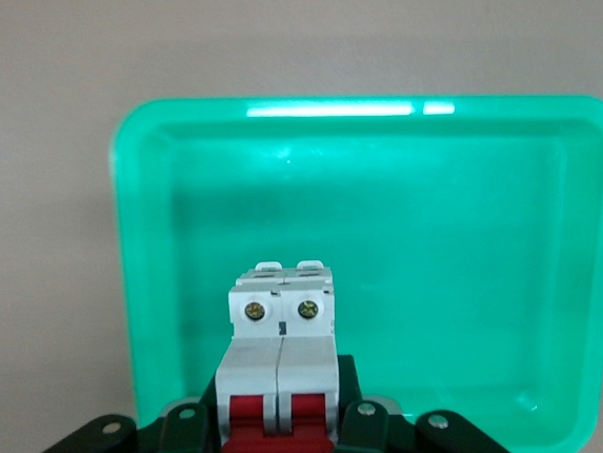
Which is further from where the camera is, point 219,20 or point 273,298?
point 219,20

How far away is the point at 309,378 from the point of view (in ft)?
0.397

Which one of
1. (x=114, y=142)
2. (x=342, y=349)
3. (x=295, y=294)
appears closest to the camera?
(x=295, y=294)

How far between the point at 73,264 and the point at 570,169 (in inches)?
14.25

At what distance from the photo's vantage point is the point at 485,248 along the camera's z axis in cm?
29.5

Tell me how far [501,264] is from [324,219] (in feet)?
0.447

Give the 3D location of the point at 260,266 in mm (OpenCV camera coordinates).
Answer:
(-18, 17, 179)

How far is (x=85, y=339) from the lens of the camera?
30.8 centimetres

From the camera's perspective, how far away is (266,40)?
0.272m

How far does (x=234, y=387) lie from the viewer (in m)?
0.122

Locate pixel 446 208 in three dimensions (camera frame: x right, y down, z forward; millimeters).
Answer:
(105, -13, 291)

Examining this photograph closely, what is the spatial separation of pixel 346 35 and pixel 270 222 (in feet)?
0.451

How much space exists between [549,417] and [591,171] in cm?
18.7

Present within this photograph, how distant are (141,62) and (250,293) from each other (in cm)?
21.0

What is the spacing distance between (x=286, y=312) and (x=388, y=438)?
0.052m

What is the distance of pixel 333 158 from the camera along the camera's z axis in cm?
28.5

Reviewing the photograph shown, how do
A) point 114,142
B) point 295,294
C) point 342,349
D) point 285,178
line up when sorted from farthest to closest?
1. point 342,349
2. point 285,178
3. point 114,142
4. point 295,294

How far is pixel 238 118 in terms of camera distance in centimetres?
25.3

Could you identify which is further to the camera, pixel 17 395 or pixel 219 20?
pixel 17 395

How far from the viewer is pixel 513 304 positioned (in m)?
0.302

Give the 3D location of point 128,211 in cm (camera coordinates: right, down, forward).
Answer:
(-11.2, -1.0, 26.7)

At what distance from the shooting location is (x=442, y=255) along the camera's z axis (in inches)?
11.66

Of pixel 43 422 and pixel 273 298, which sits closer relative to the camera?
pixel 273 298
